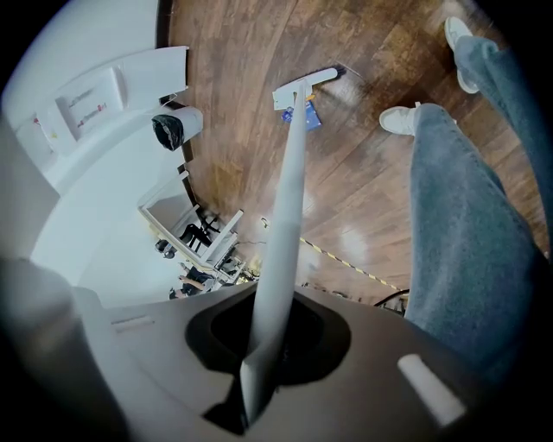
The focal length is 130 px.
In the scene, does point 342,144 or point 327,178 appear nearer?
point 342,144

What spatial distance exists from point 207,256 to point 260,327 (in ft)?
4.327

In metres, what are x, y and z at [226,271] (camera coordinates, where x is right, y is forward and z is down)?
(-1.659, 4.330, 1.934)

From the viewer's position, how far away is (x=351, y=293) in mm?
1791

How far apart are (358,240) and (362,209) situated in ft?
1.058

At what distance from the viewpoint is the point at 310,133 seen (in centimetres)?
53.2

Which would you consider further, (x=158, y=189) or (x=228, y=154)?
(x=158, y=189)

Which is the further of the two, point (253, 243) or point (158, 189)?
point (253, 243)

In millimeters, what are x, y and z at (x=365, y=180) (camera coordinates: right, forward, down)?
(461, 557, -183)

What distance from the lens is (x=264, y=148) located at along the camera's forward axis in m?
0.720

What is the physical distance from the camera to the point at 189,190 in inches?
71.11

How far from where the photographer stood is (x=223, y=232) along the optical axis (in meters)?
1.326

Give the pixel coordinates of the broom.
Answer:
[286, 199]

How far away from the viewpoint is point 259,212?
1312 millimetres

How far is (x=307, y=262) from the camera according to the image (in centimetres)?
167.1

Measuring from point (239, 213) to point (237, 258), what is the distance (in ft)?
11.822

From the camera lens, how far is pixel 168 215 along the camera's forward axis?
65.95 inches

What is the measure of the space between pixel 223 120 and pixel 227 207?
42.89 inches
